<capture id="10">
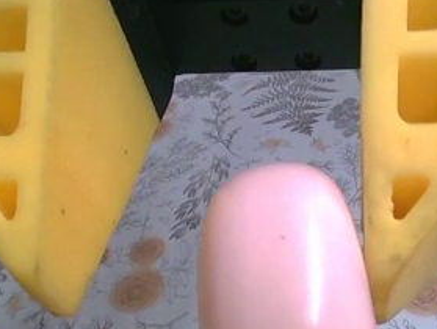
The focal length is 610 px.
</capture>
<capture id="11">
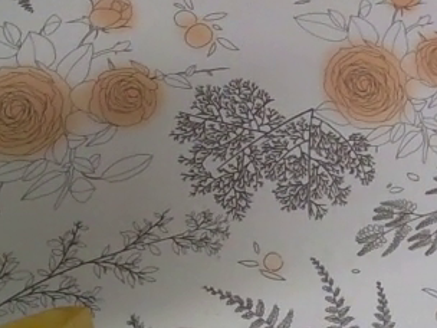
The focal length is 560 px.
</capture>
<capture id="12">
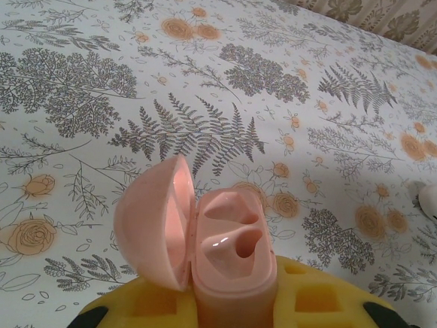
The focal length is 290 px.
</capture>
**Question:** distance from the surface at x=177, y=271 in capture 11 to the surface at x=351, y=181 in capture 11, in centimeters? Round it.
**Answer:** 8 cm

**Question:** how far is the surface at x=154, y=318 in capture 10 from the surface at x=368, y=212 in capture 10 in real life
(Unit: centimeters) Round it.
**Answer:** 36 cm

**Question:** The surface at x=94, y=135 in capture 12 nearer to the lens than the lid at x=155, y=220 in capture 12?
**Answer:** nope

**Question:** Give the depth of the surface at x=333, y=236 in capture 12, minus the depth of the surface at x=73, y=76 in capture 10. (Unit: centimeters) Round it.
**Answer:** 19 cm

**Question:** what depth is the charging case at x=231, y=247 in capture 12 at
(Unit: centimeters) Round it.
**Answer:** 8 cm

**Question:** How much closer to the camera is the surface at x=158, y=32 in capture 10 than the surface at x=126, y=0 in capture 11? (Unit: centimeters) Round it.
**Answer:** 10 cm

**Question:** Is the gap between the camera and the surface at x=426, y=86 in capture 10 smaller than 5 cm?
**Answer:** nope

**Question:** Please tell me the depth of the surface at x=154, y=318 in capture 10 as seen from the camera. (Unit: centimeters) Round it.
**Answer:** 42 cm

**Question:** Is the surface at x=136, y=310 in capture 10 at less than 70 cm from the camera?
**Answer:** yep

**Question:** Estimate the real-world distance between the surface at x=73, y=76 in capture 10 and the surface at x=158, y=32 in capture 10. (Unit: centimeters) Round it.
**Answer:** 5 cm

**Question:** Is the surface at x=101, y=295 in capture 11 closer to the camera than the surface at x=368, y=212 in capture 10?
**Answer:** nope

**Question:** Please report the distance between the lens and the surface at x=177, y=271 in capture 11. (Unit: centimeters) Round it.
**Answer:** 22 cm

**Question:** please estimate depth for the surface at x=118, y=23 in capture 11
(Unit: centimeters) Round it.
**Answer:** 24 cm

